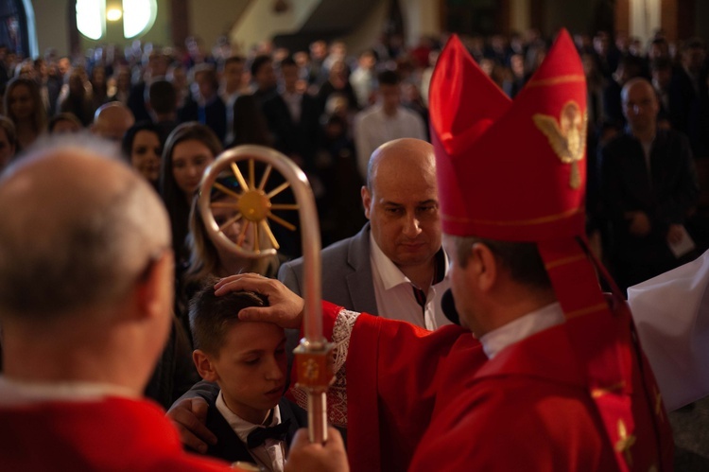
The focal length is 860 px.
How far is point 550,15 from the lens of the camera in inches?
824

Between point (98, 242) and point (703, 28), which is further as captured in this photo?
point (703, 28)

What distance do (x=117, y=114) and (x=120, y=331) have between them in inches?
182

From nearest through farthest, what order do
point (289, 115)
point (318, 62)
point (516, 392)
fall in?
1. point (516, 392)
2. point (289, 115)
3. point (318, 62)

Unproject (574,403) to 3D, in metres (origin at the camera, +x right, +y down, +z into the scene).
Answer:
(0.41, 0.31, 1.59)

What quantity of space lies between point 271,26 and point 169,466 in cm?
2109

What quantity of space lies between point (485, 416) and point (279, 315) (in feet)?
2.09

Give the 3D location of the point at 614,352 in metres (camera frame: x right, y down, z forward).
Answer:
(0.50, 0.22, 1.64)

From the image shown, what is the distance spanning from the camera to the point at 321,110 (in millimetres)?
9000

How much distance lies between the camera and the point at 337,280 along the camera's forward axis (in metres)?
2.79

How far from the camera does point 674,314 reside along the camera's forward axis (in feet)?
7.34

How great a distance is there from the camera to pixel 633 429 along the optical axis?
1637 mm

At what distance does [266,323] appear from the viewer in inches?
82.0

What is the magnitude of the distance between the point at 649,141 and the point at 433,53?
30.6 feet

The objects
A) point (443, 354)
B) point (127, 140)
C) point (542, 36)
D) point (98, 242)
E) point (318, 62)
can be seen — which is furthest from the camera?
point (542, 36)

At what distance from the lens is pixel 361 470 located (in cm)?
214

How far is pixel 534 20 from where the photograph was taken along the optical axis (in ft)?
67.8

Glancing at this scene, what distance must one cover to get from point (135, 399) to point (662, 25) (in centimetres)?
1677

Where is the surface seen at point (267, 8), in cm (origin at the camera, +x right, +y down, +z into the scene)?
(-219, -571, 2152)

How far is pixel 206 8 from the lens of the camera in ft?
71.2

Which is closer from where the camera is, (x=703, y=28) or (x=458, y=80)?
(x=458, y=80)

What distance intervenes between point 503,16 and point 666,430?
20.4 metres

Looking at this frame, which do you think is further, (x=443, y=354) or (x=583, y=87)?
(x=443, y=354)
